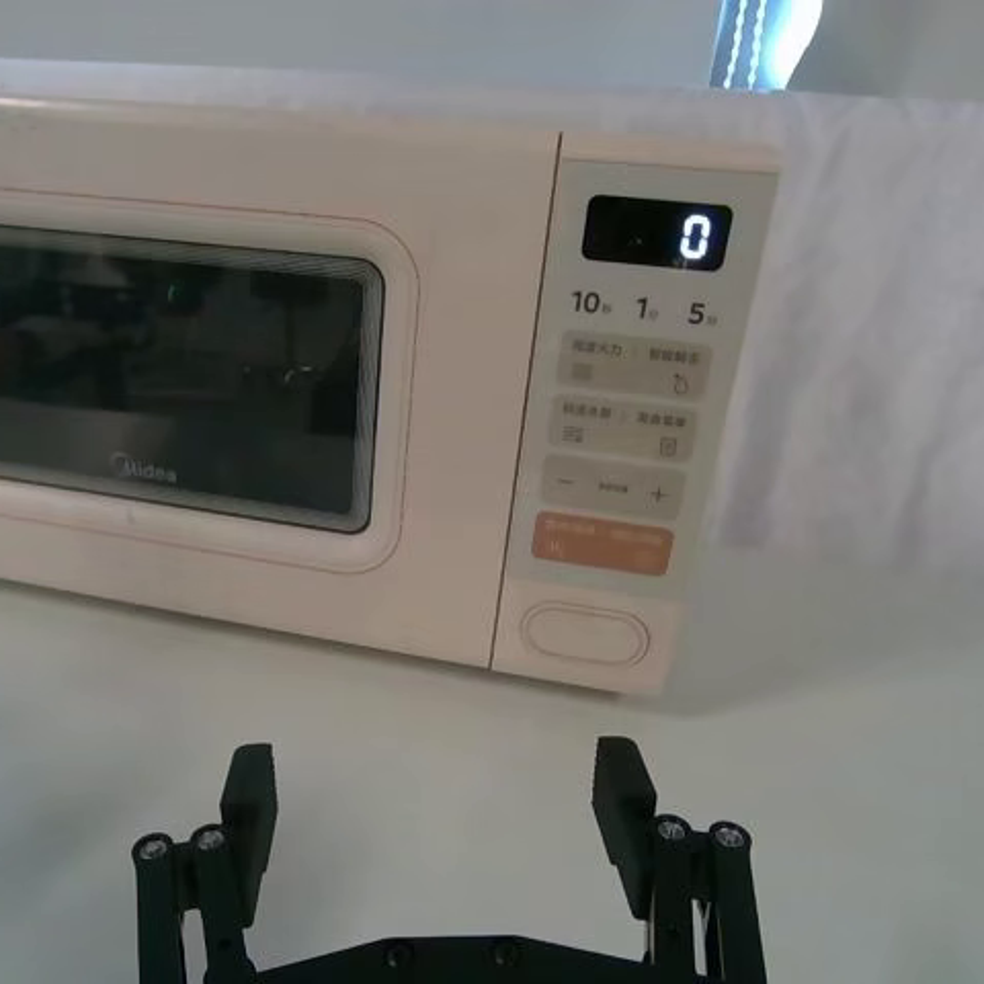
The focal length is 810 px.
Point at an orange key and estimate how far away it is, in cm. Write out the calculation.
Pixel: (605, 548)
Opposite edges: (533, 534), (669, 553)
Span in the image = √((669 - 533)² + (553 - 534)²) = 137 px
True span ≈ 5.8 cm
Depth = focal length · true span / span in the image = 810 · 5.8 / 137 = 34.3 cm
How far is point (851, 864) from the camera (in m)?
0.31
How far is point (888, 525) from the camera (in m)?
0.63
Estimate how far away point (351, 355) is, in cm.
34.9
